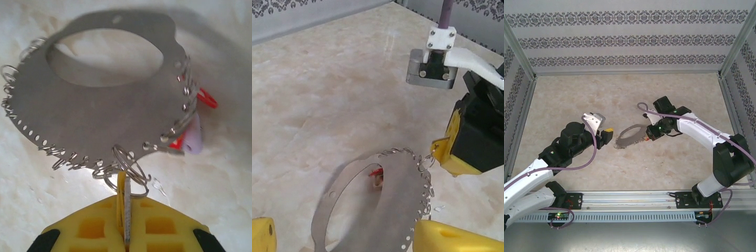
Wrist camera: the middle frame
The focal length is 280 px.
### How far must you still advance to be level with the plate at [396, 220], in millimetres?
About 151 millimetres.

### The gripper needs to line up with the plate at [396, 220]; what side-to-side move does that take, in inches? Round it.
Right: 2 inches.

